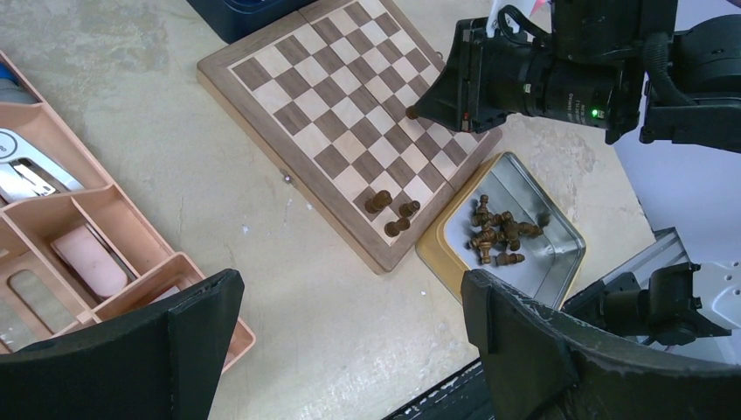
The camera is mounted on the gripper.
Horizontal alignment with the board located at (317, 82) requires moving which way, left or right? left
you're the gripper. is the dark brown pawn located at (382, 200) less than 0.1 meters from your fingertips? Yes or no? no
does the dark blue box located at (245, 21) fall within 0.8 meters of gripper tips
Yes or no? yes
